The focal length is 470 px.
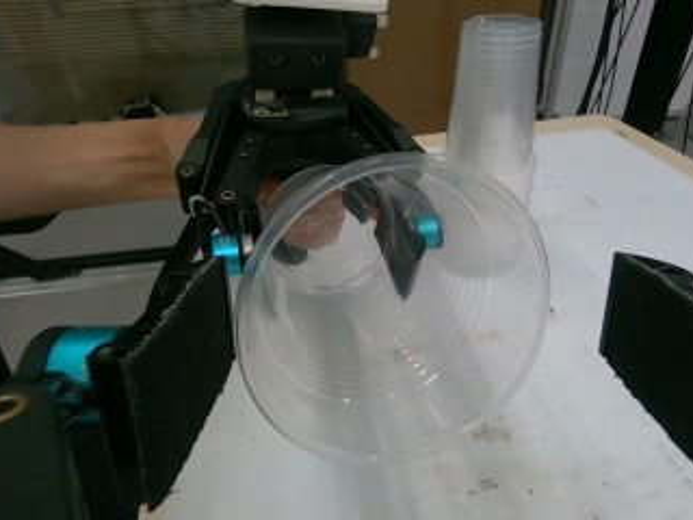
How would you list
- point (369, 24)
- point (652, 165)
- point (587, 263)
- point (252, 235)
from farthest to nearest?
point (652, 165) > point (587, 263) > point (369, 24) > point (252, 235)

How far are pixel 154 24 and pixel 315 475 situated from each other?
2070mm

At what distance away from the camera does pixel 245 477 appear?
0.250m

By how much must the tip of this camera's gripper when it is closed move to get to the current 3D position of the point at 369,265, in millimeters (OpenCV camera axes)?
(-5, -4, 67)

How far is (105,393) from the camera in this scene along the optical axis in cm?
6.3

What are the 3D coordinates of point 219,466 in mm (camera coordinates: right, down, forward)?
(-68, 112, 257)

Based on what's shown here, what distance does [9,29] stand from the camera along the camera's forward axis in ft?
6.265

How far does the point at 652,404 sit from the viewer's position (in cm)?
8.4

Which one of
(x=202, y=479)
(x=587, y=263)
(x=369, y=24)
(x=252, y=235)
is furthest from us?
(x=587, y=263)

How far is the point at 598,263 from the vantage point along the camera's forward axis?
1.220 ft

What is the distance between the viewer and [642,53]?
128.6 centimetres

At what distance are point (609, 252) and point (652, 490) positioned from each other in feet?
0.691

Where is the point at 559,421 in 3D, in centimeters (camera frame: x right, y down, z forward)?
(12.1, 9.1, 26.0)

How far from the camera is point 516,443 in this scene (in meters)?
0.252

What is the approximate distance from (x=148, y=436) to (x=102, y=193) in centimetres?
31.4

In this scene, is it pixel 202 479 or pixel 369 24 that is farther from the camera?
pixel 202 479

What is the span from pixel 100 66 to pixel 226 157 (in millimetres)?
2144

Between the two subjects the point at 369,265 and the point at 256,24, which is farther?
the point at 256,24

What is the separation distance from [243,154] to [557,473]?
0.719ft

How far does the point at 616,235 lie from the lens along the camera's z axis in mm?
401

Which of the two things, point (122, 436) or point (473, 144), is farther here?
point (473, 144)

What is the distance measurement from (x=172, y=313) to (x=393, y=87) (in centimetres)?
163.5

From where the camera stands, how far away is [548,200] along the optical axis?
0.458m

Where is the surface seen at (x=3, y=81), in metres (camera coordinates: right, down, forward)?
(-1.439, -0.752, 2.029)

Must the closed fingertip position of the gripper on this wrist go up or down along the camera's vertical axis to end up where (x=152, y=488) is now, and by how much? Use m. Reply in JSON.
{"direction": "down", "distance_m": 0.026}

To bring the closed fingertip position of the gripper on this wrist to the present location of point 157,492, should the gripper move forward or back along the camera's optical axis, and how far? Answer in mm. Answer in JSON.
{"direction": "back", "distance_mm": 43}

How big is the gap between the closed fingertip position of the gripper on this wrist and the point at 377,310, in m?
0.061
